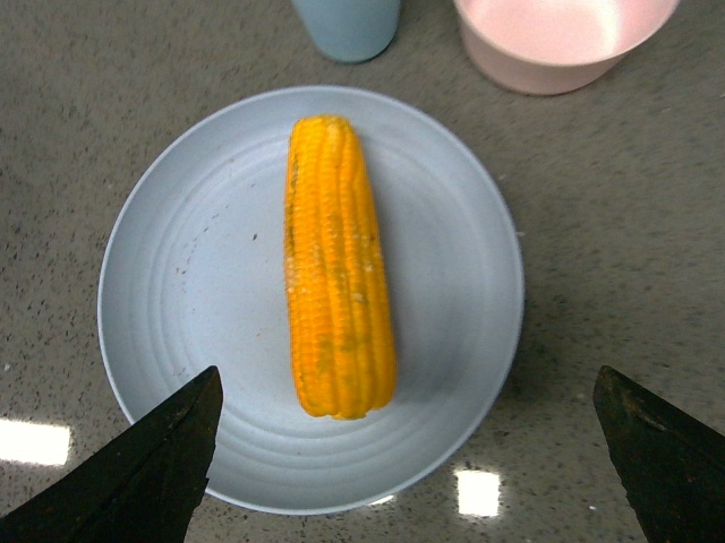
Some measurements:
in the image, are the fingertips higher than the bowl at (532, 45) no
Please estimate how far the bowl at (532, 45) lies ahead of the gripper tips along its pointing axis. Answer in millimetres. 232 mm
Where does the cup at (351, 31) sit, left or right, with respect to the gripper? left
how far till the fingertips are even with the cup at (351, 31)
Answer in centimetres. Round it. 22 cm
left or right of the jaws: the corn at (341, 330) left
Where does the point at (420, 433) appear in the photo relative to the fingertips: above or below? below
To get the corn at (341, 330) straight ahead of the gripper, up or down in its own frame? down
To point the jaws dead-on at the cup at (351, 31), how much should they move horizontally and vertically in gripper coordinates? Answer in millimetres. left by 15 mm / up by 63 mm
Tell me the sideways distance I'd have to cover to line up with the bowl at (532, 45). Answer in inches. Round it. right by 4 in
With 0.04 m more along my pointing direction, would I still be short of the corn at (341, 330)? yes
